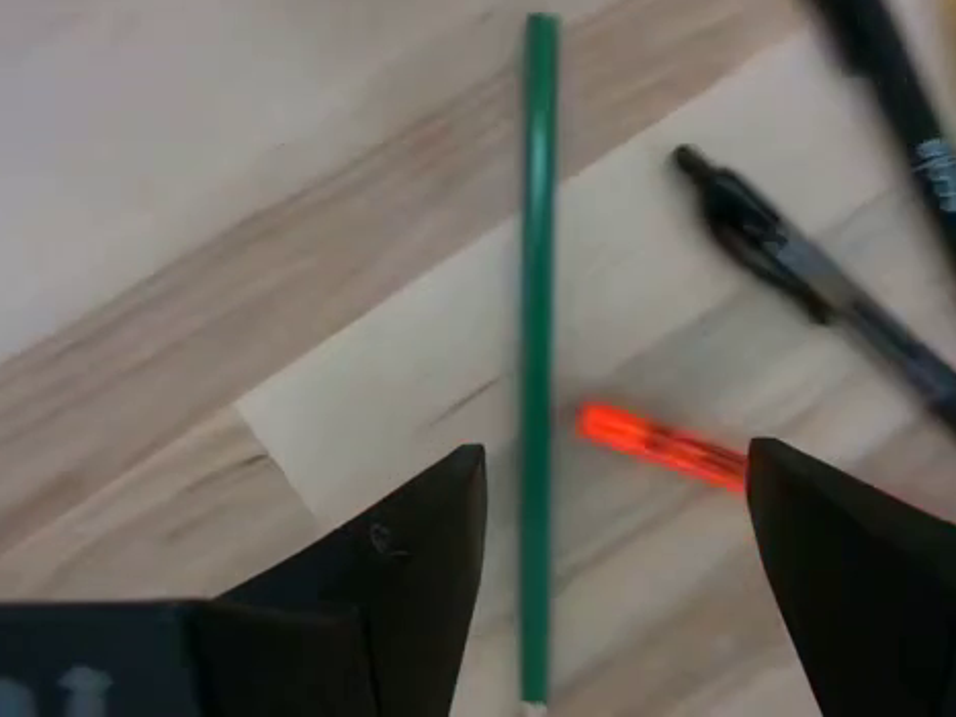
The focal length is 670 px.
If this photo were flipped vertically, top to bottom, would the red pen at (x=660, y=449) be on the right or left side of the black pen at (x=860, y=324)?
Left.
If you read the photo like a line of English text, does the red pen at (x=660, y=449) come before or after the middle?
After.
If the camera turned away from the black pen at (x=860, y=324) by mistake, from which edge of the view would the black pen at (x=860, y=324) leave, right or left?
Right.
